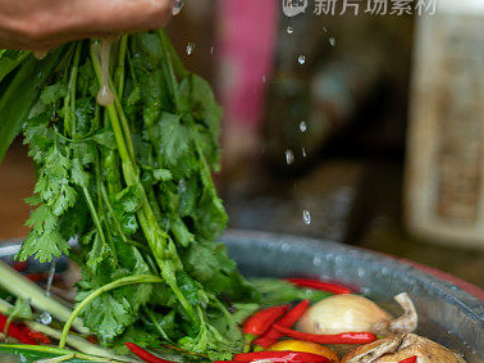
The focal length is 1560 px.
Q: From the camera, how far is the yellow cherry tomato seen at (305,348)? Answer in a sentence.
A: The estimated depth of the yellow cherry tomato seen at (305,348) from the camera is 0.885 metres.
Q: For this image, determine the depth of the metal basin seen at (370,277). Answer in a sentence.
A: Along the camera's viewing axis, the metal basin seen at (370,277) is 0.963 metres out.
